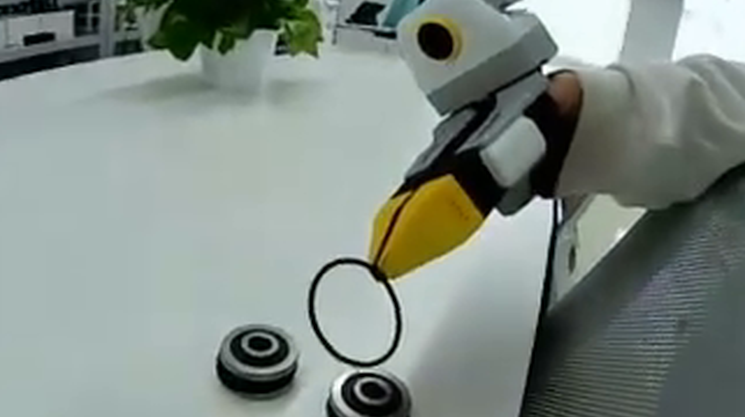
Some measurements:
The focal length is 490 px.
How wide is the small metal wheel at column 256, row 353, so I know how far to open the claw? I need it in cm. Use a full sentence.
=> To grasp the small metal wheel at column 256, row 353, the gripper must open about 4.3 cm.
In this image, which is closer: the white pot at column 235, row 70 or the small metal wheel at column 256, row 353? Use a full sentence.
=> Of the white pot at column 235, row 70 and the small metal wheel at column 256, row 353, the one in front from the camera's view is the small metal wheel.
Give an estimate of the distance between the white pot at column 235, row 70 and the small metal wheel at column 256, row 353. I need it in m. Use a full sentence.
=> The segment joining the white pot at column 235, row 70 and the small metal wheel at column 256, row 353 has a length of 0.749 m.
